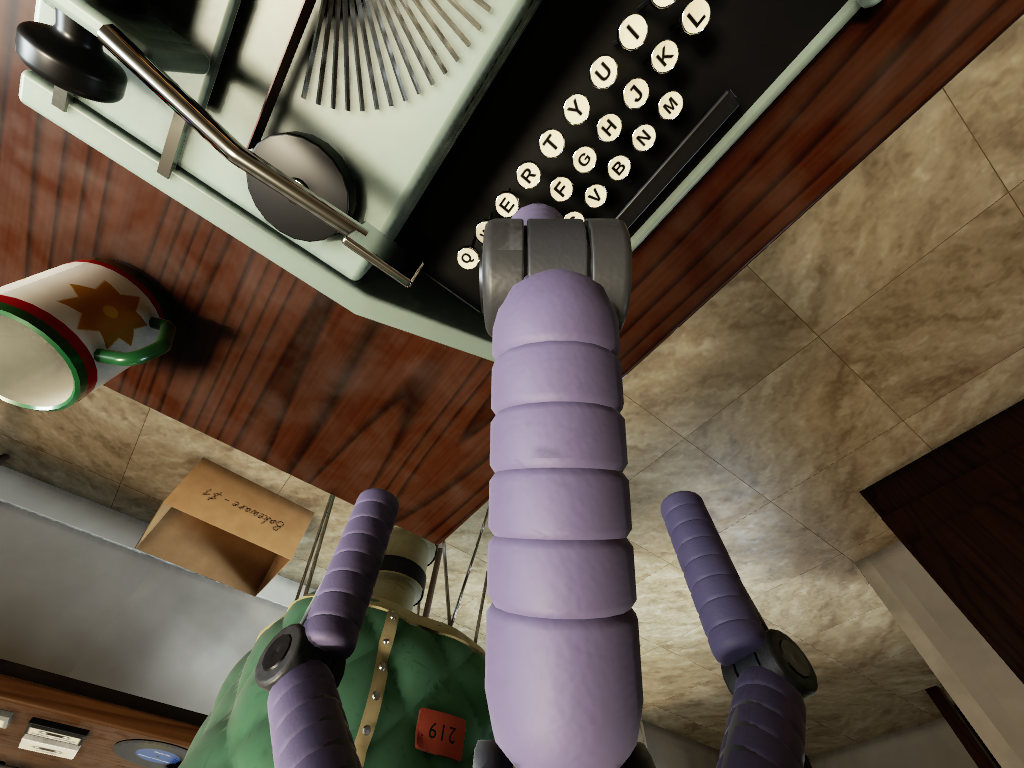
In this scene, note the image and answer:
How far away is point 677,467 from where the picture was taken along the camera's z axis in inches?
57.97

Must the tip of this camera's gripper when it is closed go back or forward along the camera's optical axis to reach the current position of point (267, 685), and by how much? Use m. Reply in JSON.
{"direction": "back", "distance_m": 0.033}

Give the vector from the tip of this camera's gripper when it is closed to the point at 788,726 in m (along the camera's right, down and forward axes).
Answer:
(0.049, 0.053, -0.044)

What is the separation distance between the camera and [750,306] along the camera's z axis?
45.37 inches

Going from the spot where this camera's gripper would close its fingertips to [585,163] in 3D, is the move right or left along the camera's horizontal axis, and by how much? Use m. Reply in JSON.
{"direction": "right", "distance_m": 0.035}

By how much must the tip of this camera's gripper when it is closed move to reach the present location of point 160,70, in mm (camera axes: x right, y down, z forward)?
(-126, -122, 18)

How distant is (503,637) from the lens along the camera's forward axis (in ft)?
0.12

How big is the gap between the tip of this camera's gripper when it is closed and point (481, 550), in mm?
1739

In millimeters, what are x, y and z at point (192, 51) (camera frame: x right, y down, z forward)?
(-126, -131, 171)

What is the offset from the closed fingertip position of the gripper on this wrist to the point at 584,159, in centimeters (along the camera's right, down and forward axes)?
(3.4, -13.7, 10.7)

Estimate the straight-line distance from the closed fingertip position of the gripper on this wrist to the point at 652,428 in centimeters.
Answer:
133.4

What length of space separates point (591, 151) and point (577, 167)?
10 mm

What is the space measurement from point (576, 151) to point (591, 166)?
0.01 m

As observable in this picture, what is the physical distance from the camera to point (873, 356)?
1.23m

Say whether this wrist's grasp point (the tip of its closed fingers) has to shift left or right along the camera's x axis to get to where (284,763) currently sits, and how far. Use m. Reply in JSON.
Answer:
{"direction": "left", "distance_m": 0.048}

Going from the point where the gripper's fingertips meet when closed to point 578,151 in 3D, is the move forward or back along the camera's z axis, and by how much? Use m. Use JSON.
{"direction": "forward", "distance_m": 0.105}

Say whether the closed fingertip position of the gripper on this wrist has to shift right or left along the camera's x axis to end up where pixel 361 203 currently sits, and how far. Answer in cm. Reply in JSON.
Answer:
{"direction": "left", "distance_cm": 8.2}

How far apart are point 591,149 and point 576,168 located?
12 mm

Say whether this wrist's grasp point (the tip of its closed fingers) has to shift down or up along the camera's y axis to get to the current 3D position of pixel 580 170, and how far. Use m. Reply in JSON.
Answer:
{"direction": "up", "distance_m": 0.132}

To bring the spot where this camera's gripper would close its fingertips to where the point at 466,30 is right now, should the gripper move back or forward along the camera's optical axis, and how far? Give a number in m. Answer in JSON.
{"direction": "forward", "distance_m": 0.051}
